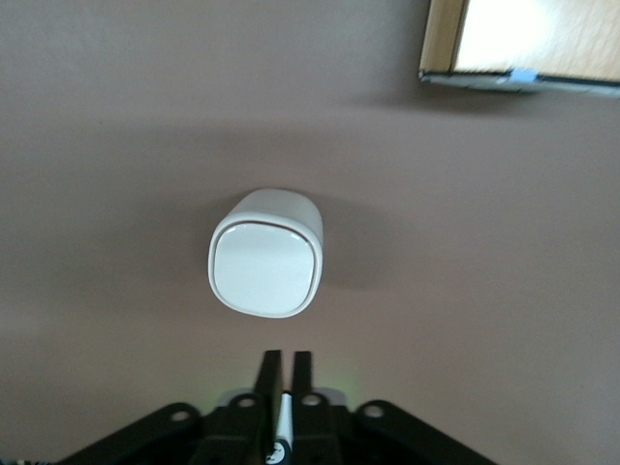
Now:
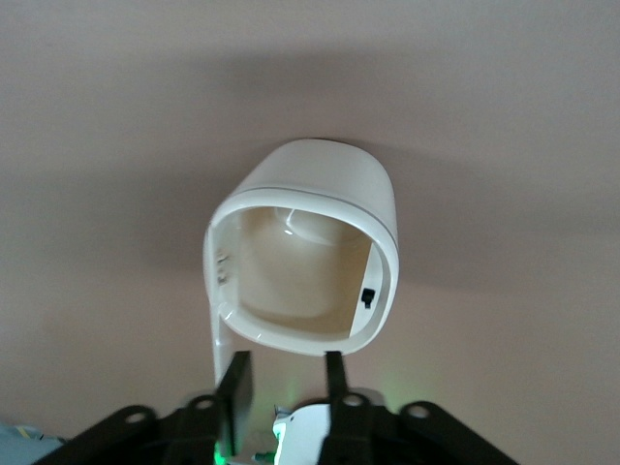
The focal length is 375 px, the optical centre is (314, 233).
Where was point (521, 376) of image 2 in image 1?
[415, 359]
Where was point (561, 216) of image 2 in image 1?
[424, 240]
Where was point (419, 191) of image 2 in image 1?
[340, 223]
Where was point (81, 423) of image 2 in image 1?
[45, 440]
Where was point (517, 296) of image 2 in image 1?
[405, 296]
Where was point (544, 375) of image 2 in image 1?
[430, 357]
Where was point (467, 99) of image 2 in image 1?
[364, 169]
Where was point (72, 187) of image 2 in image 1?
[94, 216]
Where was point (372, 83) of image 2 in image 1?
[310, 157]
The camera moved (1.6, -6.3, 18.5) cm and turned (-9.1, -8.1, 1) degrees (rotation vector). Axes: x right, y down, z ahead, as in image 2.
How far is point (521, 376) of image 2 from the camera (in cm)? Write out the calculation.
In image 1: (415, 359)
Lens distortion: small
Corrected for the turn = (415, 359) rotated by (9.1, 8.1, -1) degrees = (471, 298)
Disparity in y = 298 − 376 = -78 px
Pixels from centre = 298 − 233 = 65 px
Depth = (focal length × move down − pixels from centre × move ahead) ÷ disparity = (375 × (-6.3) − 65 × 18.5) ÷ (-78) = (-2362.5 − 1202.5) ÷ (-78) = -3565 ÷ (-78) = 45.7 cm
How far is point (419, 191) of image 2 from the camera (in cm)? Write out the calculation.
In image 1: (340, 223)
Lens distortion: small
Corrected for the turn = (340, 223) rotated by (9.1, 8.1, -1) degrees = (394, 161)
Disparity in y = 161 − 191 = -30 px
Pixels from centre = 161 − 233 = -72 px
Depth = (focal length × move down − pixels from centre × move ahead) ÷ disparity = (375 × (-6.3) − (-72) × 18.5) ÷ (-30) = (-2362.5 − (-1332)) ÷ (-30) = -1030.5 ÷ (-30) = 34.4 cm
